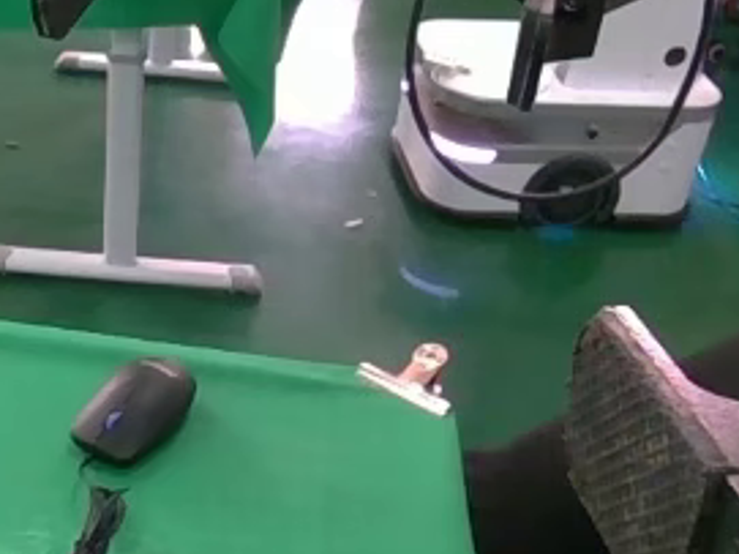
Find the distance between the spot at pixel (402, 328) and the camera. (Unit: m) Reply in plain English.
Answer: That's 2.14 m.
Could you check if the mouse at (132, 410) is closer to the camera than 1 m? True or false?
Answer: true
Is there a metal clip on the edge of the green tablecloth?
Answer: Yes, at the corner.
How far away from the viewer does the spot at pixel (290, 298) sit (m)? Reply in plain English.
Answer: 2.16 m, roughly.
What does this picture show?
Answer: A green-covered table with a black computer mouse and a metal clip on it, with a white wheeled machine and a table leg on a green floor behind, and a textured gripper finger at the right.
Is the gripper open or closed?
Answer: I can't tell, because only one textured finger is clearly in view at the right edge.
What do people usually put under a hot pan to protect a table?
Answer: A trivet or heatproof mat.
